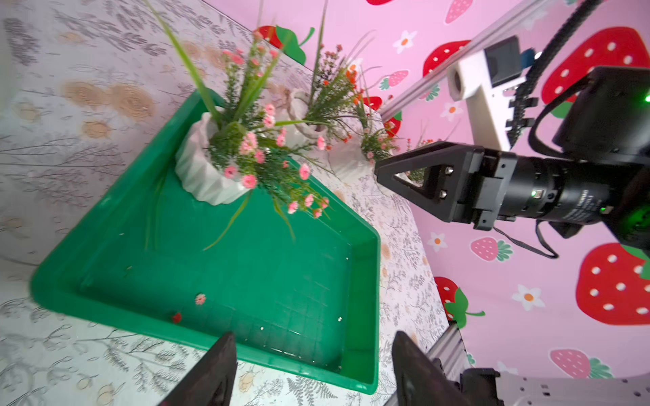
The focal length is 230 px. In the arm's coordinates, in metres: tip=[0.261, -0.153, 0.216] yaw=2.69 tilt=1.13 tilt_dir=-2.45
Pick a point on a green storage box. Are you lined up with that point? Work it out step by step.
Green storage box: at (292, 295)
Going straight down, the gripper lands at: (202, 341)
Offset right in the image ≈ 0.129 m
Offset up in the image ≈ 0.056 m
Image right, in the arm's axes = (cos(yaw), sin(yaw)) = (cos(2.69), sin(2.69)) = (-0.900, 0.436)
Image up, in the arm's axes = (-sin(yaw), cos(yaw)) = (-0.436, -0.900)
Move = offset right × image right + offset up × image up = 0.129 × (-0.900, 0.436) + 0.056 × (-0.436, -0.900) = (-0.141, 0.006) m
Goal = tip + move = (0.261, -0.153) + (-0.141, 0.006) = (0.120, -0.147) m
Distance to move = √((-0.141)² + 0.006²) = 0.141 m
Lined up (within 0.02 m)? 0.141 ≥ 0.02, so no
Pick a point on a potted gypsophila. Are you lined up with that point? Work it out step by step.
Potted gypsophila: at (233, 155)
Going straight down, the gripper lands at: (202, 341)
Offset right in the image ≈ -0.028 m, ignoring height (the point only appears right of the landing spot because of the viewpoint)
Offset up in the image ≈ 0.126 m
Image right, in the arm's axes = (cos(yaw), sin(yaw)) = (cos(2.69), sin(2.69)) = (-0.900, 0.436)
Image up, in the arm's axes = (-sin(yaw), cos(yaw)) = (-0.436, -0.900)
Move = offset right × image right + offset up × image up = -0.028 × (-0.900, 0.436) + 0.126 × (-0.436, -0.900) = (-0.030, -0.126) m
Goal = tip + move = (0.261, -0.153) + (-0.030, -0.126) = (0.231, -0.279) m
Distance to move = √((-0.030)² + (-0.126)²) = 0.130 m
Lined up (within 0.02 m)? 0.130 ≥ 0.02, so no
